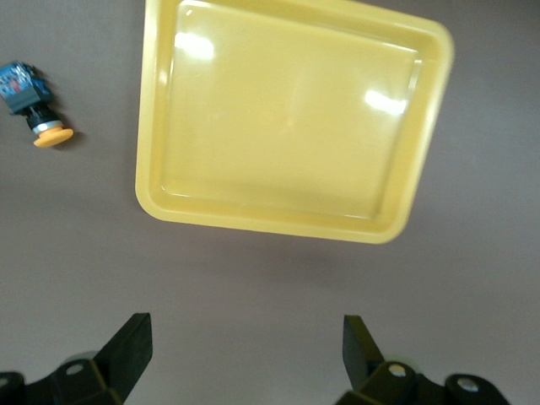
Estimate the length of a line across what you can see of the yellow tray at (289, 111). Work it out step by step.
Real size ~ 33.5 cm
Edge pixels: (141, 99), (432, 129)
Apparent size = sqrt((432 - 141)**2 + (129 - 99)**2) = 293 px
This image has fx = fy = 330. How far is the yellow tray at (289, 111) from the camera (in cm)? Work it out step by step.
Distance = focal length * real size / apparent size = 330 * 33.5 / 293 = 37.7 cm
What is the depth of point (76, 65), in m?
0.35
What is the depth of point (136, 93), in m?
0.36
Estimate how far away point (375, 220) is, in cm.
43.9
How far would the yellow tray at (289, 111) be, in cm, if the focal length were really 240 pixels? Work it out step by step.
Distance = focal length * real size / apparent size = 240 * 33.5 / 293 = 27.4 cm
